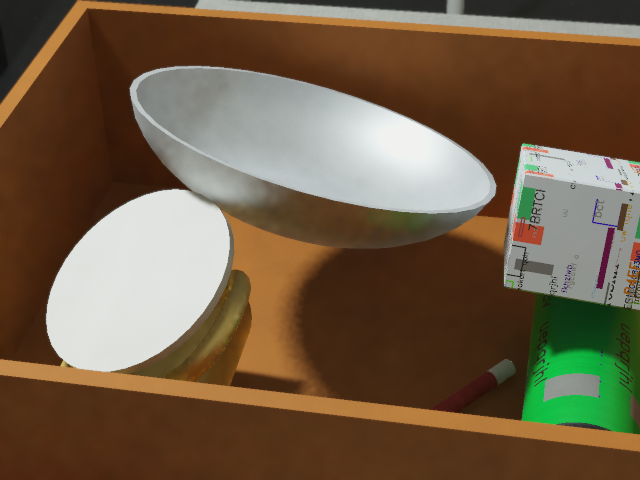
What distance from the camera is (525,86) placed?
0.718 metres

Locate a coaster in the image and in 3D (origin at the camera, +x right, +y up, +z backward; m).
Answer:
(140, 282), at (-0.078, -0.018, -0.578)

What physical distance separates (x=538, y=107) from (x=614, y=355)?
0.575 feet

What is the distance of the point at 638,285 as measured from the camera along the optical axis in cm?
58.1

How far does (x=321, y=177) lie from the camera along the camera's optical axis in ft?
2.276

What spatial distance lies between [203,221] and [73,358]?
0.081 meters

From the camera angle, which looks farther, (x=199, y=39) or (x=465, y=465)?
(x=199, y=39)

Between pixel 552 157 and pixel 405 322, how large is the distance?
12.8cm

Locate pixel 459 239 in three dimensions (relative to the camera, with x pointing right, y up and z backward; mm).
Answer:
(79, 0, -757)

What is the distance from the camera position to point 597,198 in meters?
0.575

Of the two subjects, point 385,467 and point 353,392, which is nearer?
point 385,467

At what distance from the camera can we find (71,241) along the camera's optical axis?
2.472ft

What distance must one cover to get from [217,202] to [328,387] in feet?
0.418

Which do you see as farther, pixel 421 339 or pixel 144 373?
pixel 421 339

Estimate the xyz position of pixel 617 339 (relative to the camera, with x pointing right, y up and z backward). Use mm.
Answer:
(136, -45, -610)

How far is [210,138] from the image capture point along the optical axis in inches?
26.76

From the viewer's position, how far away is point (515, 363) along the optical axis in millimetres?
673

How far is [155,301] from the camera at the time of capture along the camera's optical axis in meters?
0.567
